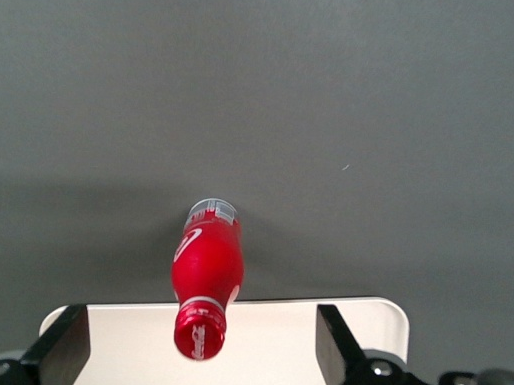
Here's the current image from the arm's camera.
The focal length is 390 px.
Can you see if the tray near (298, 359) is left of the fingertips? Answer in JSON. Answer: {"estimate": false}
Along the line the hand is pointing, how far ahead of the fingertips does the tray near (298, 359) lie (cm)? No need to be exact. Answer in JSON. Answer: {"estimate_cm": 23}
